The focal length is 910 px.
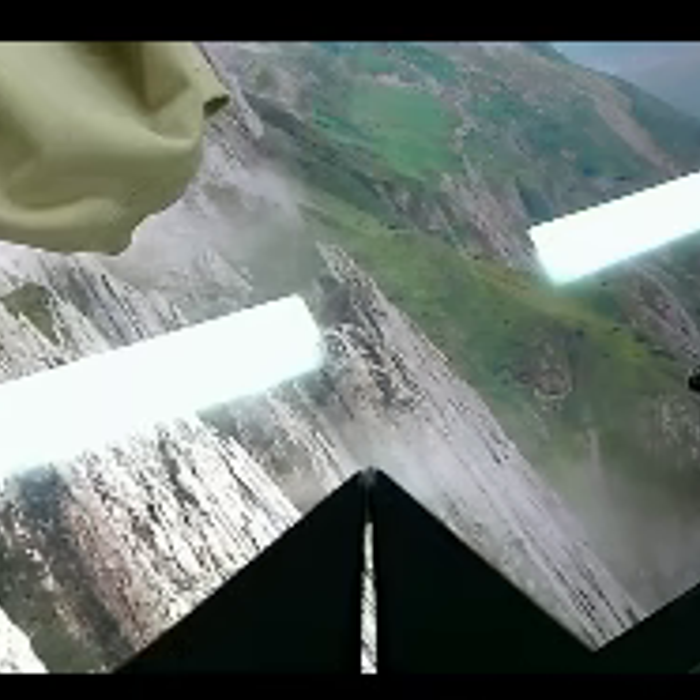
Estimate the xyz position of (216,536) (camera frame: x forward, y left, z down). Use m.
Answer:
(0.502, 0.074, 0.104)

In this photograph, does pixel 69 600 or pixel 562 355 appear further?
pixel 562 355

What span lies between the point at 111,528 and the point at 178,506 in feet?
0.127

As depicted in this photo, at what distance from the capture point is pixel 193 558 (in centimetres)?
49.1

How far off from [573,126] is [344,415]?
352 millimetres

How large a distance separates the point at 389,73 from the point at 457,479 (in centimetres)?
33.4

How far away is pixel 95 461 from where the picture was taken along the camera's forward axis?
19.73 inches

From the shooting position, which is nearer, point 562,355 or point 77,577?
point 77,577

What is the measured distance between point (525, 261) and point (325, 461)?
23.1 cm

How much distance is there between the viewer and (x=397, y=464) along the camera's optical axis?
559mm

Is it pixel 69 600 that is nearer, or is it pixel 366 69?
pixel 69 600

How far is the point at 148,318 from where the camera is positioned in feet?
1.807

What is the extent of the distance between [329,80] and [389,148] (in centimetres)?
7.0

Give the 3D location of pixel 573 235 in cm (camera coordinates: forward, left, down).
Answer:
(69.8, -17.2, -8.8)

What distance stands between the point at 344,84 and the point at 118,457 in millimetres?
344

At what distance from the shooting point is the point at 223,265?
0.585 metres

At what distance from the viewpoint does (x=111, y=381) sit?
52.4cm

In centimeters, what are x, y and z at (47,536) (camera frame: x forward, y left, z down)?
(47.3, 16.0, 9.8)

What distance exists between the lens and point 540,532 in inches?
22.41

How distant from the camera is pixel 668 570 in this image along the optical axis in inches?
23.17

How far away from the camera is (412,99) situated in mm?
709
